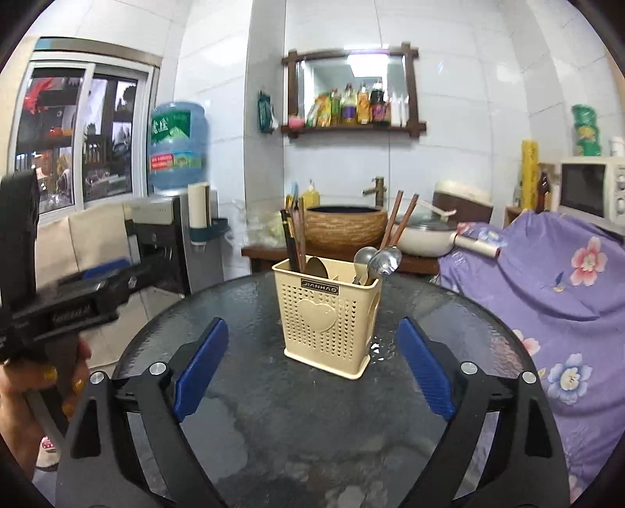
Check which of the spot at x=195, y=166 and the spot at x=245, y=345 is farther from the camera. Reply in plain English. The spot at x=195, y=166 sits farther back.
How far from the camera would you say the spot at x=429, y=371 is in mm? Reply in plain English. Around 78 mm.
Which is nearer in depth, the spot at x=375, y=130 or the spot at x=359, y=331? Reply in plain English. The spot at x=359, y=331 is the nearer one.
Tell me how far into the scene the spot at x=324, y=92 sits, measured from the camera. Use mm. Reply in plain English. Depth: 1125 mm.
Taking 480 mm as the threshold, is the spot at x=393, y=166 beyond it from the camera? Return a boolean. True
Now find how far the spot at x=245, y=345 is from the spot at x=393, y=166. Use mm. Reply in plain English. Close to 1105 mm.
